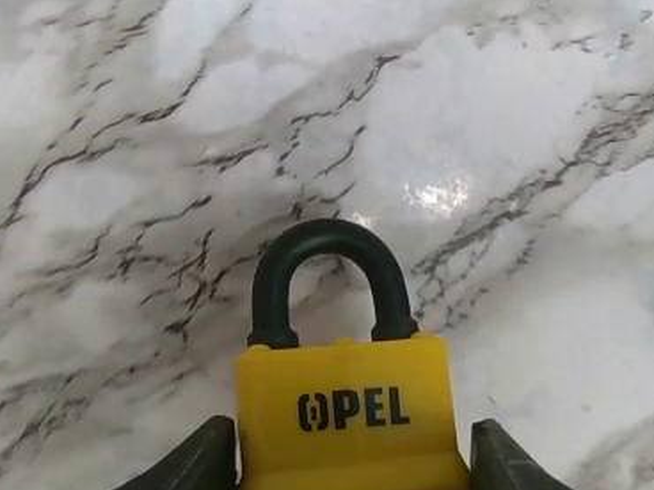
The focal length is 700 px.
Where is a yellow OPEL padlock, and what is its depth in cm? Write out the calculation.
Position in the image: (349, 434)
Endpoints: (237, 395), (450, 395)
Span in the image = 450 - 237 = 213 px
Physical span: about 4.3 cm
Distance from the camera = focal length * physical span / span in the image = 700 * 4.3 / 213 = 14.1 cm
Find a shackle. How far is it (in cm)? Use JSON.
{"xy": [313, 238], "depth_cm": 15.0}
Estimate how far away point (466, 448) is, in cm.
20.7
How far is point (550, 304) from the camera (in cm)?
19.9
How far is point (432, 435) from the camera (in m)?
0.139
